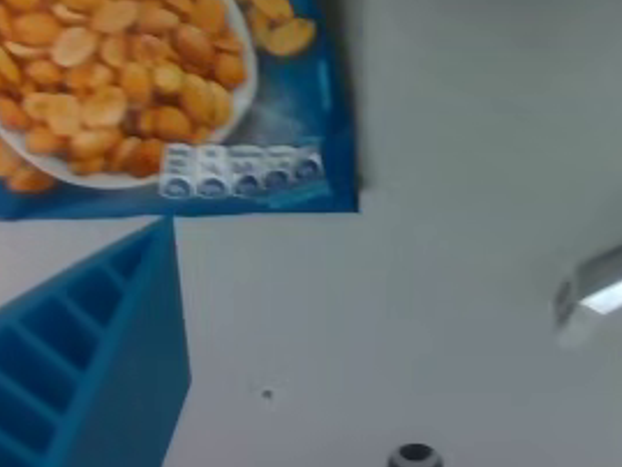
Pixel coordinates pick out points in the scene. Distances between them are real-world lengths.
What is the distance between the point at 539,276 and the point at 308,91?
0.105m

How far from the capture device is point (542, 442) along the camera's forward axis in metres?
0.463

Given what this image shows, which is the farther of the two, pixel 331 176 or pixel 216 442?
pixel 216 442

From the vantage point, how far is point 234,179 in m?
0.393

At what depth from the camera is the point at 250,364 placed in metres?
0.457

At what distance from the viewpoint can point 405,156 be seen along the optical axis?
0.419 meters

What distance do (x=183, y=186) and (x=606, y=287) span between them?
128 mm

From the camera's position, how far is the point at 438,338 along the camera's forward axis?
44.8 cm

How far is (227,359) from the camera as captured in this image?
0.457 meters

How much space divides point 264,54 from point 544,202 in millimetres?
105

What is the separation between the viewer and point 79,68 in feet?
1.264

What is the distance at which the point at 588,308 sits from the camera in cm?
41.9

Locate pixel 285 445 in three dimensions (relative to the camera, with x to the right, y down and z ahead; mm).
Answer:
(-8, 70, 471)

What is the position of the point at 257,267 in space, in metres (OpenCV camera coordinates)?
(-0.016, 0.010, 0.441)

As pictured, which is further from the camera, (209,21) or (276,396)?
(276,396)

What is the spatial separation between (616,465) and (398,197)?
12.2cm

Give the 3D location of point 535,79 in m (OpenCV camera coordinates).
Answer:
(0.066, -0.045, 0.404)

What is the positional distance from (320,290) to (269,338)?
0.96 inches

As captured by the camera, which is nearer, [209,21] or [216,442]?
[209,21]

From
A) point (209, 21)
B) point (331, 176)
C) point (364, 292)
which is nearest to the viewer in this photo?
point (209, 21)

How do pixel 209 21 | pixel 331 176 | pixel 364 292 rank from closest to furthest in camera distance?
pixel 209 21
pixel 331 176
pixel 364 292

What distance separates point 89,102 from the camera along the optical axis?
0.391 m
